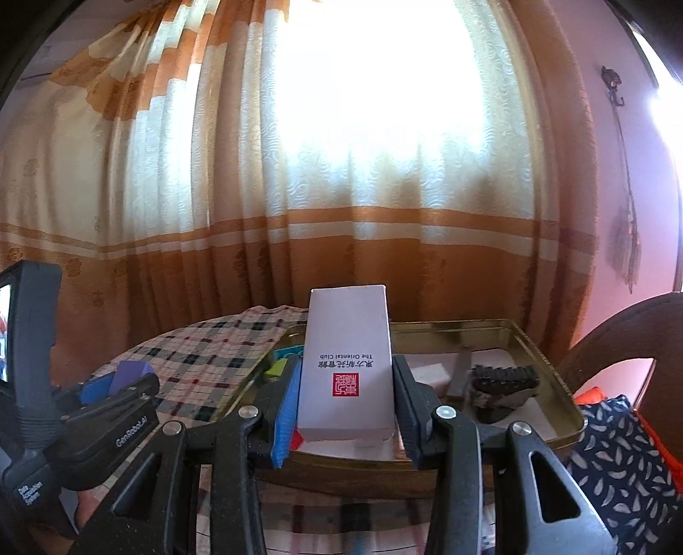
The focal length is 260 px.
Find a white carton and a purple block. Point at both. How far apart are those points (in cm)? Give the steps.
White carton: at (347, 378), depth ≈ 10.6 cm
Purple block: at (129, 370), depth ≈ 15.9 cm
Gap across the image ≈ 18.5 cm
Depth gap = 15.9 − 10.6 = 5.3 cm
Distance = √(gap across the image² + depth gap²) = √(18.5² + 5.3²) = 19.2 cm
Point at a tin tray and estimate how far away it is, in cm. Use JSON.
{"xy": [304, 471], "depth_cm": 14.8}
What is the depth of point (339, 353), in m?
0.115
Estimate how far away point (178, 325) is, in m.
0.906
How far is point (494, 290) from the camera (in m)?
0.469
